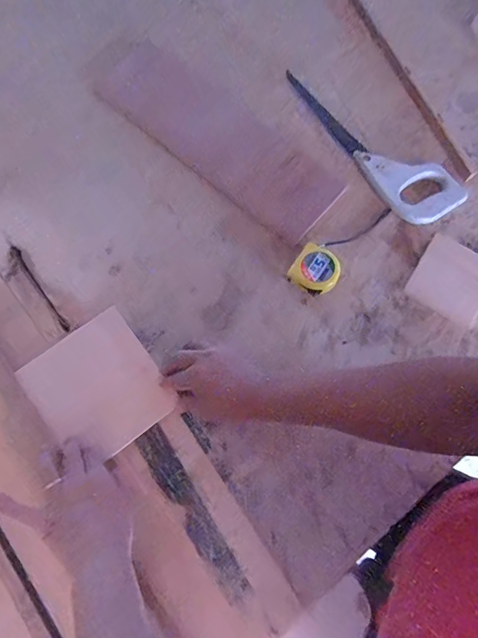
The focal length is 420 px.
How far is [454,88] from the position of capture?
0.742m

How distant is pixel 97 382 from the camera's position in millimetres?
577

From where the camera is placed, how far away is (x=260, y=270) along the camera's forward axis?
0.613 metres

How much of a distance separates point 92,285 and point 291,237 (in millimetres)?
300

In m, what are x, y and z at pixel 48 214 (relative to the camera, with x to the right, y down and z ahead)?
(-0.285, -0.157, 0.632)

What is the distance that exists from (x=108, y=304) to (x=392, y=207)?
0.442m

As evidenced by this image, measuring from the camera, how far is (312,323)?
0.595 meters

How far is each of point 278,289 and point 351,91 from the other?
410 millimetres

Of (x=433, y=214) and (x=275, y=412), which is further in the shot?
(x=433, y=214)

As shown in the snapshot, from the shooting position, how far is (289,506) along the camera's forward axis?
1.771 ft

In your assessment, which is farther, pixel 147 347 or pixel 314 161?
pixel 314 161

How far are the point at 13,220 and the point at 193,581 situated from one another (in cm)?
55.5

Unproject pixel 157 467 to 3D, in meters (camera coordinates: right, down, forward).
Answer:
(-0.106, 0.191, 0.547)

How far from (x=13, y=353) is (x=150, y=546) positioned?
313 mm

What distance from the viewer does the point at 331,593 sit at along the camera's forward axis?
509mm

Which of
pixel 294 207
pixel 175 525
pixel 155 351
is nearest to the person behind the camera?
pixel 175 525

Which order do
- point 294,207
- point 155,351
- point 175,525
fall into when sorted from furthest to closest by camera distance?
point 294,207
point 155,351
point 175,525

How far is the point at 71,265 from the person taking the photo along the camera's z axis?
0.619m

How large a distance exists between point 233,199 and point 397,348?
1.076ft

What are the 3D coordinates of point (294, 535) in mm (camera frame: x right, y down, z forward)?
(70, 271, 531)

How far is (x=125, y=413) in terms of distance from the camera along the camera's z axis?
0.566 meters

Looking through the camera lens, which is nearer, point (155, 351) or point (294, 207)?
point (155, 351)

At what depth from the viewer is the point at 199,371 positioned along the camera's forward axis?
1.871 feet
